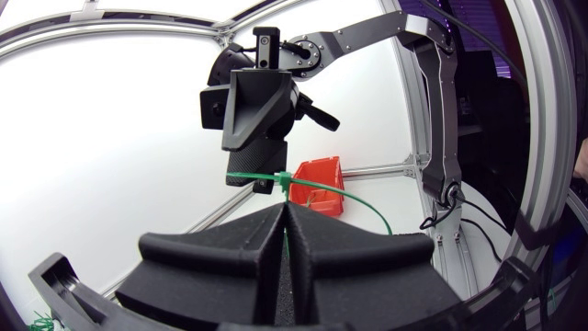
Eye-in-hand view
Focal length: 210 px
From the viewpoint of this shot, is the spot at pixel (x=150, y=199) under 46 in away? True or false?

true

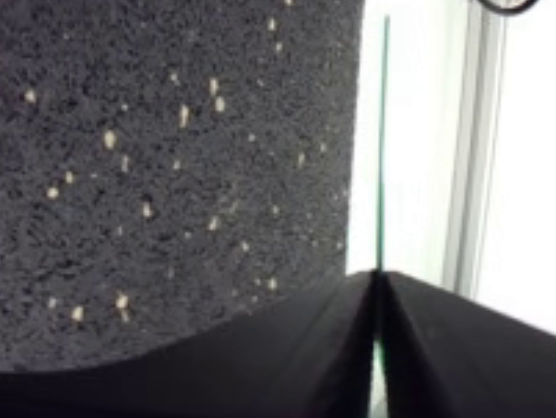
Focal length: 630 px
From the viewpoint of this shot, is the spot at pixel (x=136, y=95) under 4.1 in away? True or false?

false

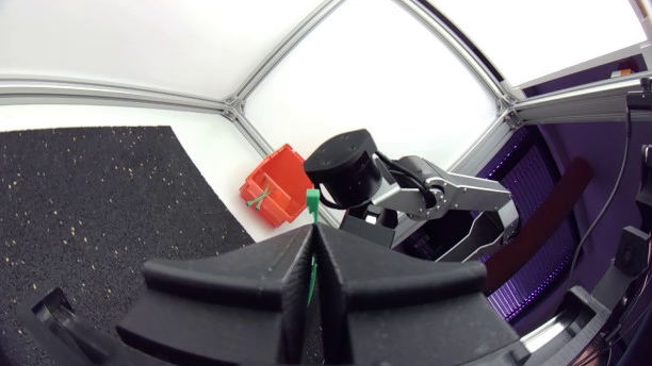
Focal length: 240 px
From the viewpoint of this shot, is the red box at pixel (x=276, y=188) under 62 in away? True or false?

true

